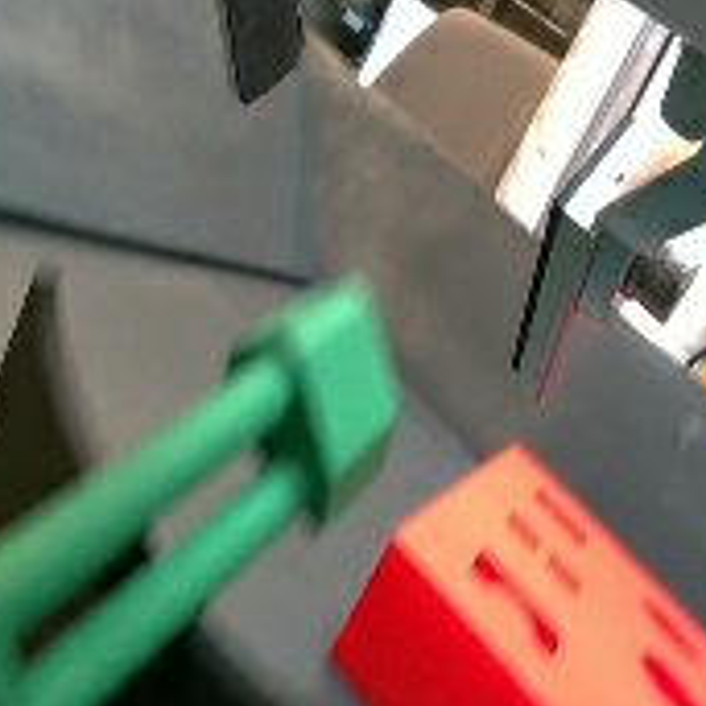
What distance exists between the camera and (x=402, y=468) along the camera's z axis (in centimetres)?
44.2

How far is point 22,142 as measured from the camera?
1.157 ft

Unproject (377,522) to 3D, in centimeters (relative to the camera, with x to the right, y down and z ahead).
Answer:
(1.4, 7.1, 36.7)

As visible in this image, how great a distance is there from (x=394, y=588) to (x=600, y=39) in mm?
479

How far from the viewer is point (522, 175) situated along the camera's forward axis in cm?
60.0

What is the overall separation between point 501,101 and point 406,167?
0.66 metres

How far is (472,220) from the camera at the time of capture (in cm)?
57.0

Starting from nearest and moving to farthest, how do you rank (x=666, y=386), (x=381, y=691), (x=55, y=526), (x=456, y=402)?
(x=55, y=526)
(x=381, y=691)
(x=666, y=386)
(x=456, y=402)

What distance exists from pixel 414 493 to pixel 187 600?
0.993ft

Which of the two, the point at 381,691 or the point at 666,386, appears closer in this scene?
the point at 381,691

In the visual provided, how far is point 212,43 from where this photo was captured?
0.52m

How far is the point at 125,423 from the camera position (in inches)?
11.35

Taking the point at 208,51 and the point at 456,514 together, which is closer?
the point at 456,514

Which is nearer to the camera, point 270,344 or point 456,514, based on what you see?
point 270,344

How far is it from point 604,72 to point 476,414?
262mm

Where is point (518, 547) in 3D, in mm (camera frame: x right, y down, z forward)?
(81, 71, 317)

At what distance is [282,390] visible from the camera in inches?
5.83

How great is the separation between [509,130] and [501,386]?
0.71 meters

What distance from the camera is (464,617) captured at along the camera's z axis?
0.24 metres

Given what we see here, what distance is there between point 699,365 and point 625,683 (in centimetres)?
32.9

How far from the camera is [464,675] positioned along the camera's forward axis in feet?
0.78

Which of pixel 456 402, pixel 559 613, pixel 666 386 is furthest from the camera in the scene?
pixel 456 402

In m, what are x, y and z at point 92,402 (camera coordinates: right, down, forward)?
(-0.114, 0.016, 0.284)
